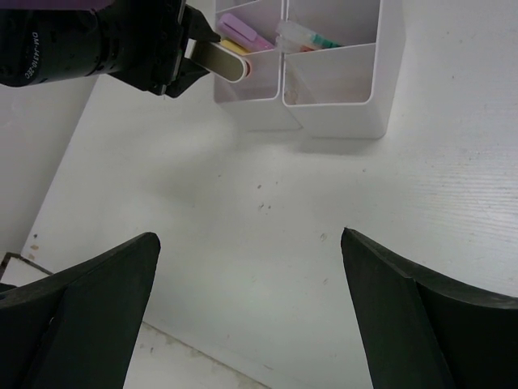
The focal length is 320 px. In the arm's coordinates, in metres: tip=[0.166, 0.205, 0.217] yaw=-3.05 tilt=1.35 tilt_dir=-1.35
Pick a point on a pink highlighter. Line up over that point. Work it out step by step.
Pink highlighter: at (231, 26)
Spot straight below the gripper: (360, 293)
Offset right in the image ≈ -0.071 m
Offset up in the image ≈ 0.282 m
Image right, in the arm's axes = (cos(yaw), sin(yaw)) = (cos(-3.05), sin(-3.05)) = (-0.996, -0.091)
Image up, in the arm's axes = (-sin(yaw), cos(yaw)) = (0.091, -0.996)
Move = offset right · image right + offset up · image up = -0.071 · (-0.996, -0.091) + 0.282 · (0.091, -0.996) = (0.096, -0.274) m
Target = tip + move = (0.166, 0.205) + (0.096, -0.274) = (0.262, -0.069) m
Length of the move = √(0.096² + (-0.274)²) = 0.290 m
Lined up already (within 0.02 m)? 0.290 ≥ 0.02, so no
